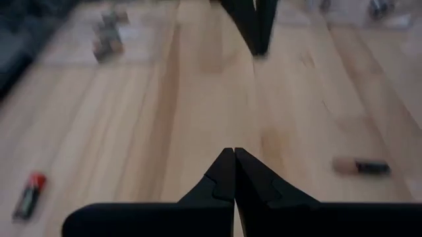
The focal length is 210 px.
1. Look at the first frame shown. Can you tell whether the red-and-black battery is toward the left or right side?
left
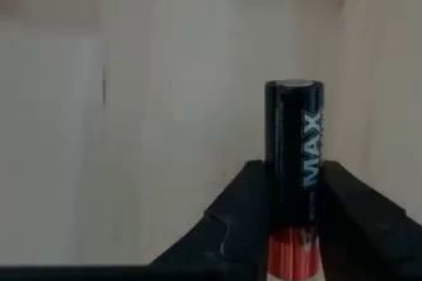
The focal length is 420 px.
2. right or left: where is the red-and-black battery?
right
